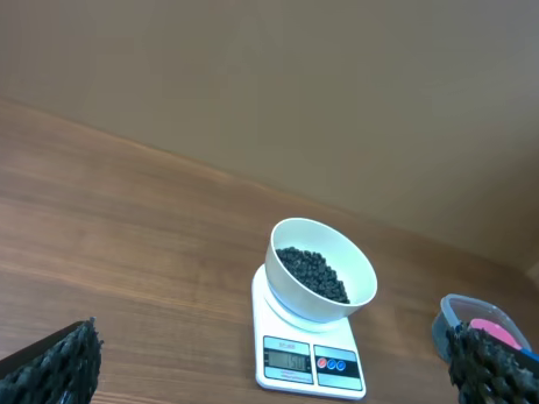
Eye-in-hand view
<question>For my lab report, what is the width of the white bowl at 302,233? Use cm. Number only.</question>
<answer>15.8</answer>
<question>Looking at this photo, what's the depth of the white bowl at 302,233? Use cm. Number only.</question>
<answer>58.4</answer>
<question>The kitchen scale at 307,360 — depth? Use cm. Number only.</question>
<answer>48.5</answer>
